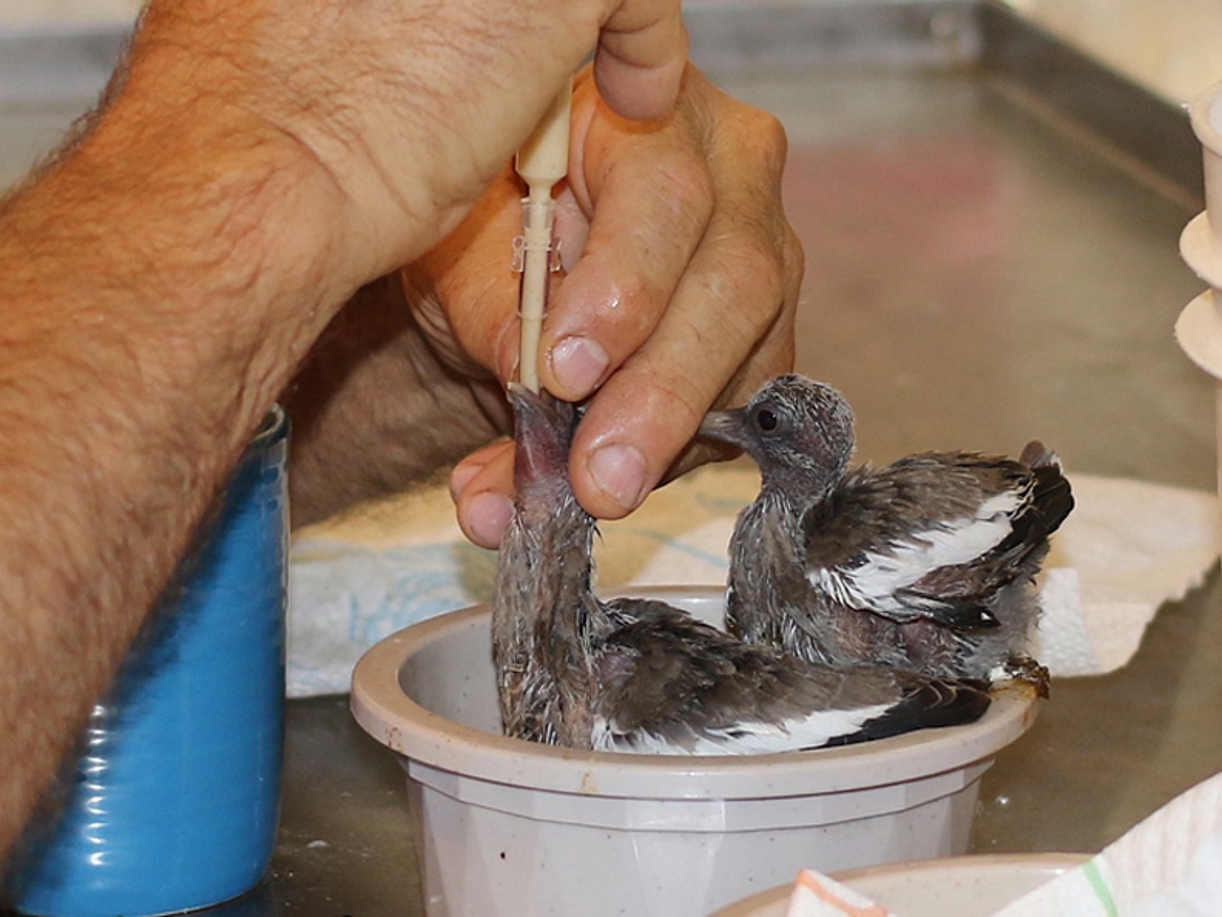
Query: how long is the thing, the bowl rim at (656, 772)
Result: About 12.2 centimetres.
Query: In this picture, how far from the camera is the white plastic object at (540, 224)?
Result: About 57.4 centimetres.
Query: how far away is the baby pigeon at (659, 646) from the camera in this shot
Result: About 55.9 centimetres.
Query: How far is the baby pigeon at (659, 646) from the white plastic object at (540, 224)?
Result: About 9.2 centimetres.
